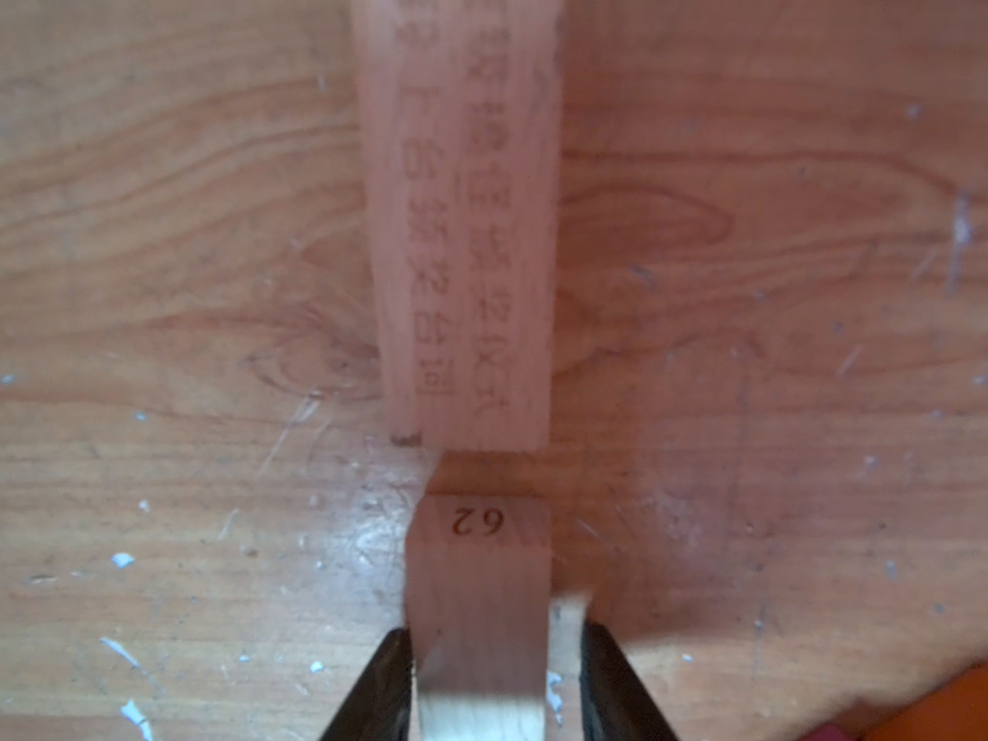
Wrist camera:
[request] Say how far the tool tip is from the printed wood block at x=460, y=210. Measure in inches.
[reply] 3.2 inches
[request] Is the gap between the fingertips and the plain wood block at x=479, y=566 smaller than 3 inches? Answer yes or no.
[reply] Yes
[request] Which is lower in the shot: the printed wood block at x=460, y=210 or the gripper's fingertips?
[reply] The gripper's fingertips
